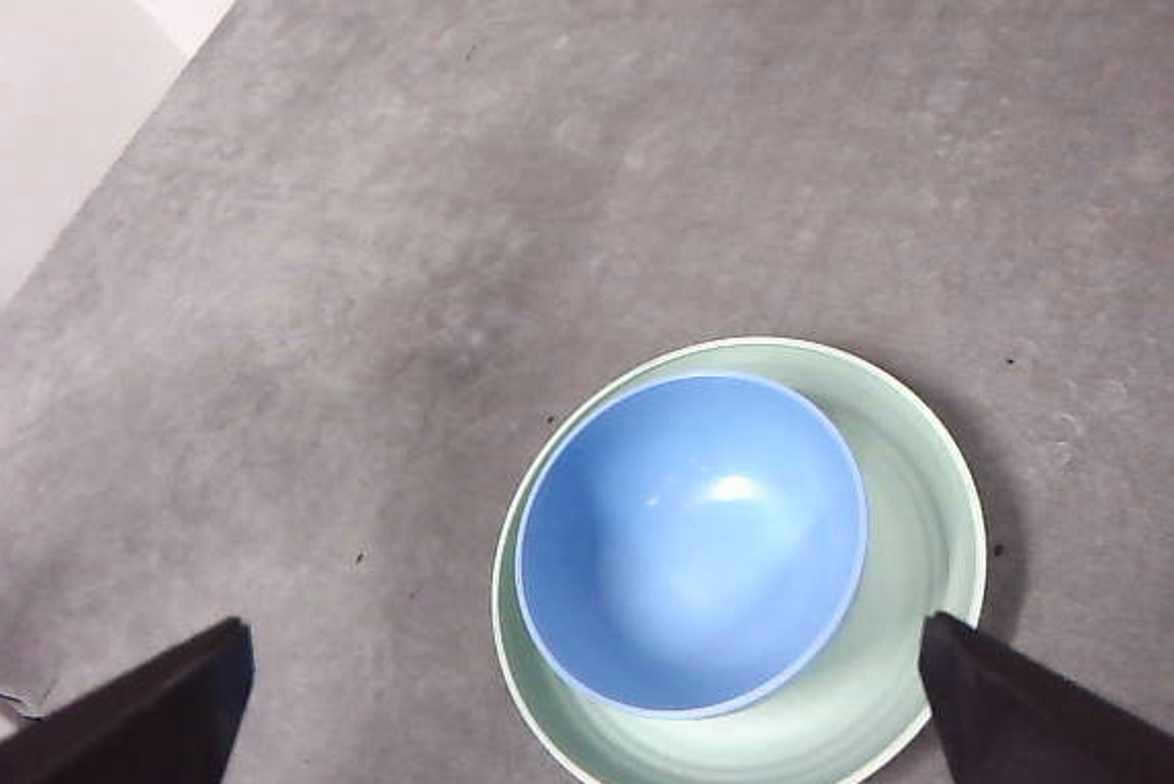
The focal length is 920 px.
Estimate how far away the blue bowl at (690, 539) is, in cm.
35.5
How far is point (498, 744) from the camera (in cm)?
39.2
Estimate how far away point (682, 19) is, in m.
0.567
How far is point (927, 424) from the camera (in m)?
0.350
